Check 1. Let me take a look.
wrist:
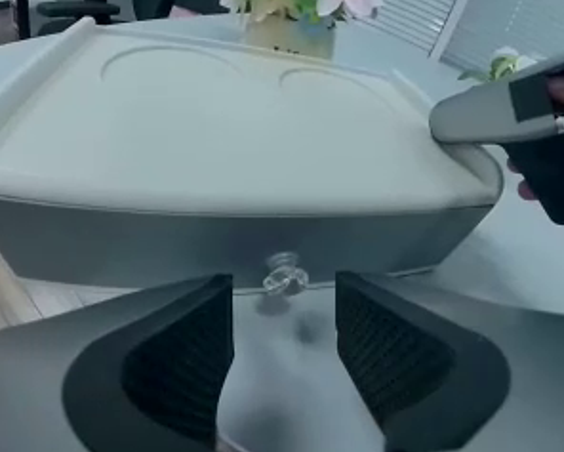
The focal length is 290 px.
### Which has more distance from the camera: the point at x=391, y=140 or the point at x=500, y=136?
the point at x=391, y=140

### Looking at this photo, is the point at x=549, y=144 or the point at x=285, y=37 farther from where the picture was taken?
the point at x=285, y=37

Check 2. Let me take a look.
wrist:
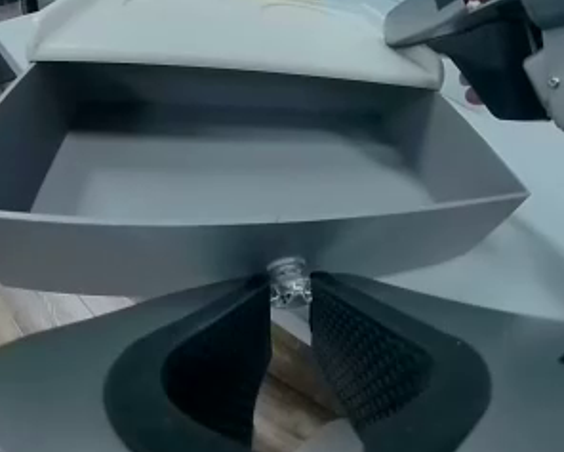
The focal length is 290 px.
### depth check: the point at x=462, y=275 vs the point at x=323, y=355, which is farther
the point at x=462, y=275

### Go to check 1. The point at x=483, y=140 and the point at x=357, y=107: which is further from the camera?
the point at x=357, y=107

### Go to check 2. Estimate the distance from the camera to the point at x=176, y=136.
16.0cm

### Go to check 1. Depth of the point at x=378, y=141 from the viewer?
14.2cm

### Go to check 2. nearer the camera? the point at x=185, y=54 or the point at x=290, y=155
the point at x=185, y=54

